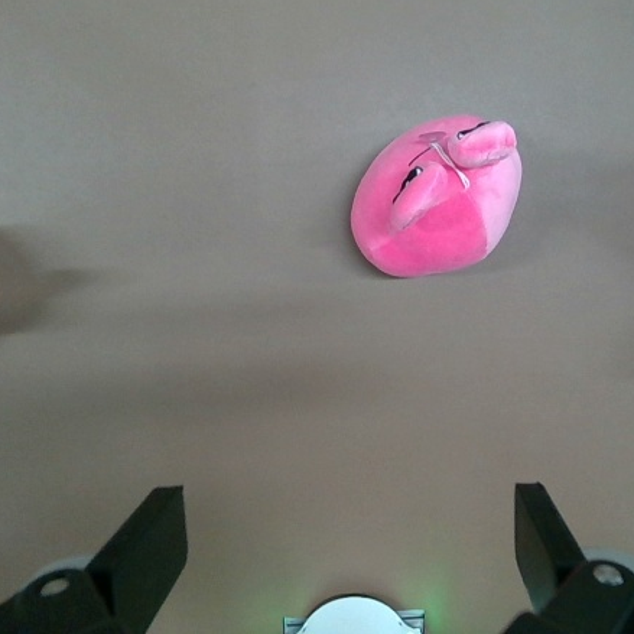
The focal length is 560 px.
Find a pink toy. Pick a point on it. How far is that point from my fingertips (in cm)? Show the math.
Where the fingertips would meet: pixel (350, 493), depth: about 16.4 cm
Pink toy: pixel (433, 204), depth: about 50.7 cm
Forward = object depth - fingertip depth = 50.7 - 16.4 = 34.3 cm
Right of the fingertips: about 5.3 cm
Down from the fingertips: about -13.7 cm
Straight-line distance = sqrt(forward^2 + right^2 + down^2) = sqrt(34.3^2 + 5.3^2 + (-13.7)^2) = 37.3 cm
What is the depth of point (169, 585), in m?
0.137
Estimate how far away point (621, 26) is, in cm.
63.3
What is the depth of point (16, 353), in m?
0.648
